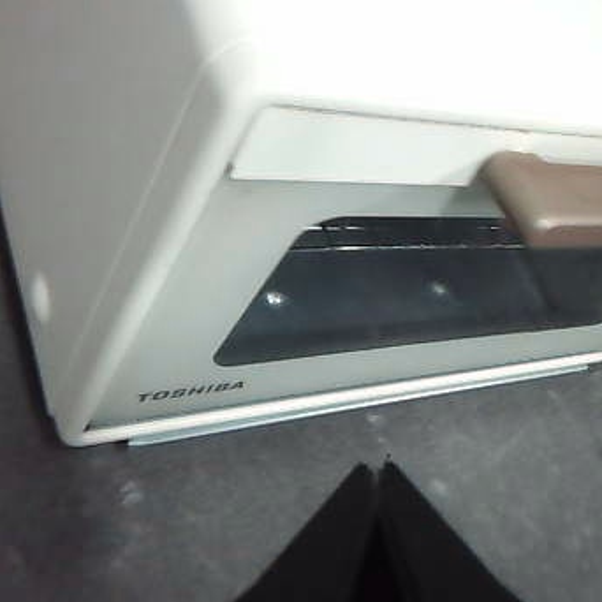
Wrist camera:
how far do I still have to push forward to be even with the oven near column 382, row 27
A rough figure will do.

10 centimetres.

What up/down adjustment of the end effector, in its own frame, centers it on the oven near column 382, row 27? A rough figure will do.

Up by 6 centimetres.

